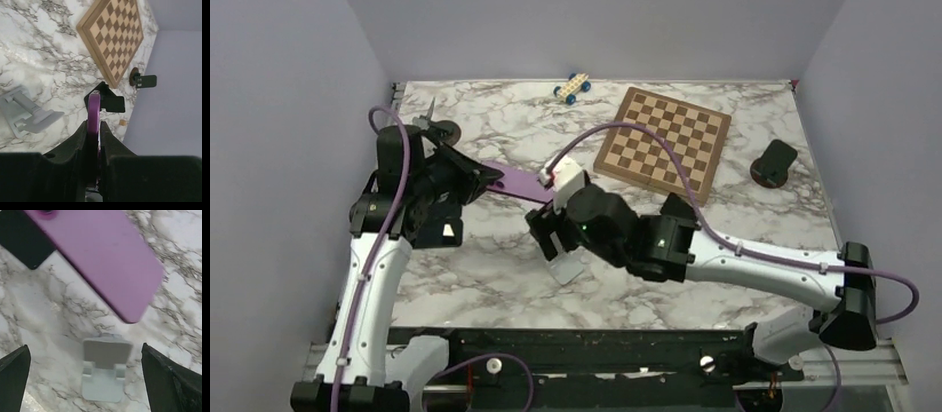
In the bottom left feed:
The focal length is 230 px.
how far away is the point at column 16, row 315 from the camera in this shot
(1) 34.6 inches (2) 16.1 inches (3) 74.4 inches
(2) 16.1 inches
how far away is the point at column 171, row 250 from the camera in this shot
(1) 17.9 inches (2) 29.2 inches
(1) 17.9 inches
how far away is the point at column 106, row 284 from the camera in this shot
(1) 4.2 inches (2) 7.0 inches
(2) 7.0 inches
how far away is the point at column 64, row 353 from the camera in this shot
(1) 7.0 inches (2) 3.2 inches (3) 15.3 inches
(3) 15.3 inches
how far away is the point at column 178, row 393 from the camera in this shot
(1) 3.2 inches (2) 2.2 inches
(1) 3.2 inches
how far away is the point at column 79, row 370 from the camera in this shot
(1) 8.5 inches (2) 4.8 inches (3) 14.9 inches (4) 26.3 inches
(3) 14.9 inches
